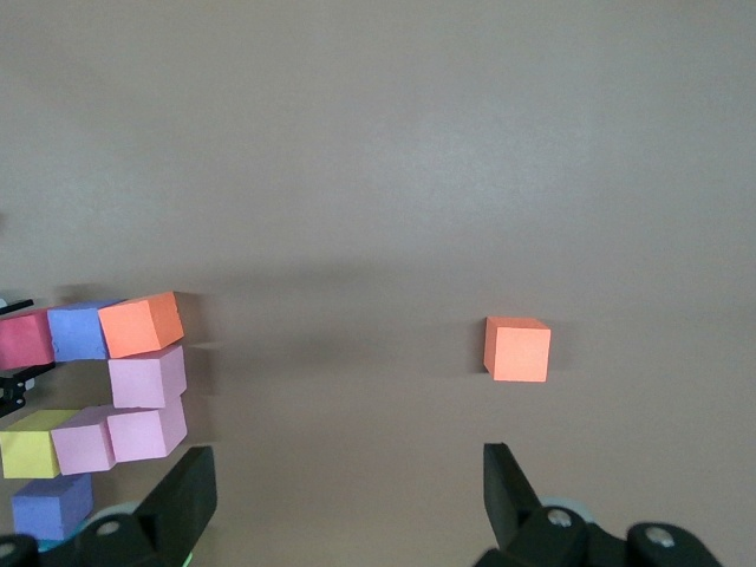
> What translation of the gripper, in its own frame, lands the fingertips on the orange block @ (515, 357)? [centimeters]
right by 16.5, then down by 6.1, then forward by 34.0
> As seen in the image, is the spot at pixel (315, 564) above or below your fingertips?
Below.
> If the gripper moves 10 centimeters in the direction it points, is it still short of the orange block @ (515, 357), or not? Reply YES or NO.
YES.
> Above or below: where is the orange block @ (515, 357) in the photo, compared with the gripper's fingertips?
Above.
